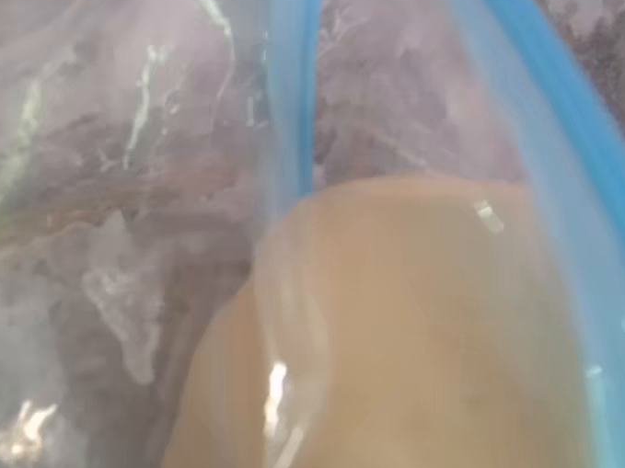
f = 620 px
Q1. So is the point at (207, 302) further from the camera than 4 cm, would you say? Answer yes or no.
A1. Yes.

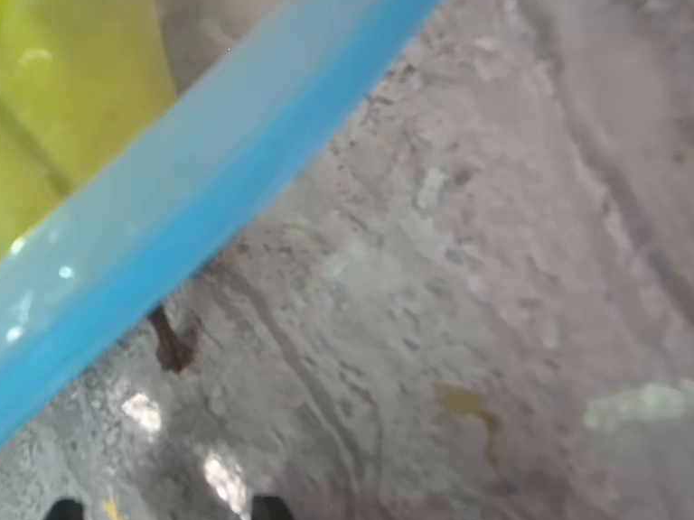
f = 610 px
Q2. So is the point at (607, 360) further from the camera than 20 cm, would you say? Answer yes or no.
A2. No.

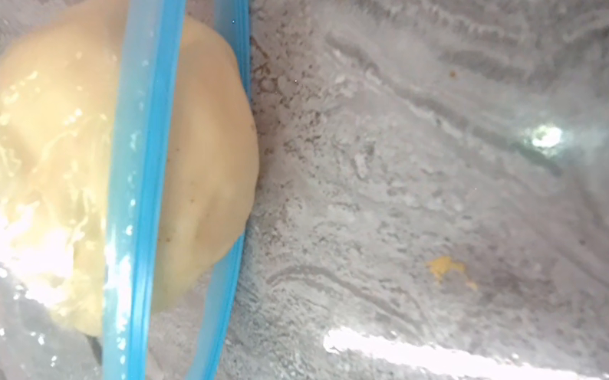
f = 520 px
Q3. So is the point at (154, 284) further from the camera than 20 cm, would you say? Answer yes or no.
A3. No.

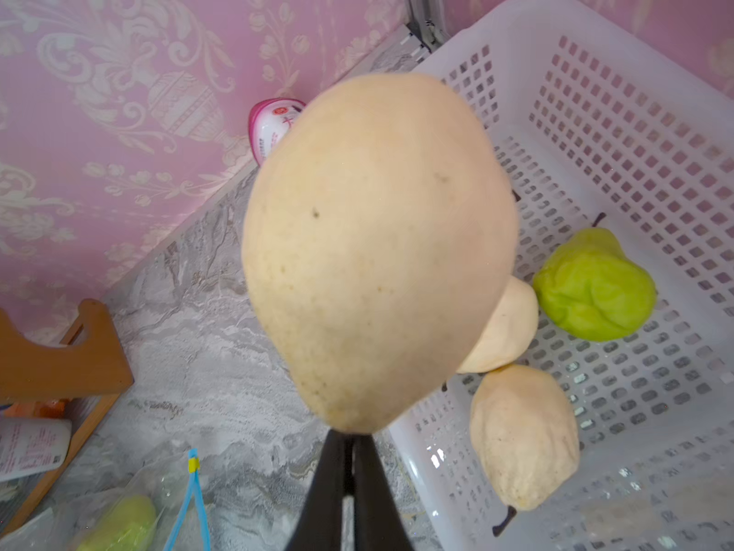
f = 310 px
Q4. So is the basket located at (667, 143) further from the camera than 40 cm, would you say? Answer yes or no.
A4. No.

